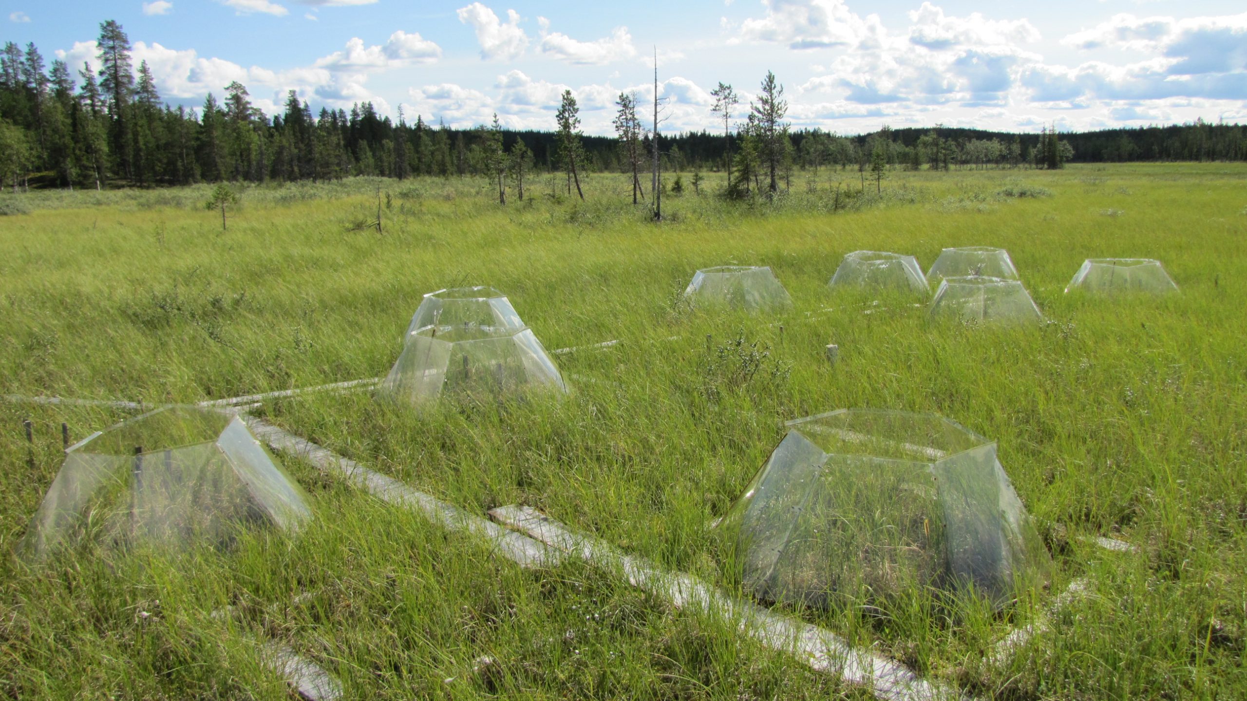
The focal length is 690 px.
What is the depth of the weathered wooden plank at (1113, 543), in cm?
278.1
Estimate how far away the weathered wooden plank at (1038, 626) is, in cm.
221.1
